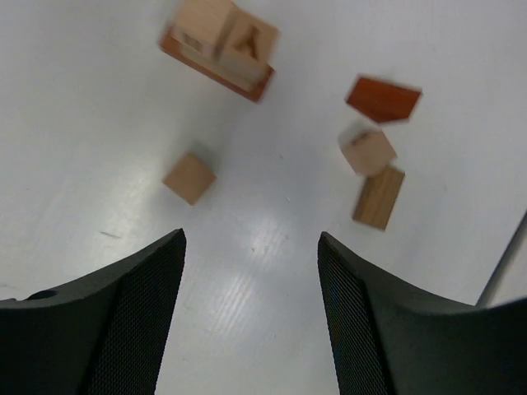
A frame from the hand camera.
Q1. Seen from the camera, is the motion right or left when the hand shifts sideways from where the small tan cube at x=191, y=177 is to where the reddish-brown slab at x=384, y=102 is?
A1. Right.

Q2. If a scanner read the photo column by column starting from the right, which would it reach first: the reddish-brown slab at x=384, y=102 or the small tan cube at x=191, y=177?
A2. The reddish-brown slab.

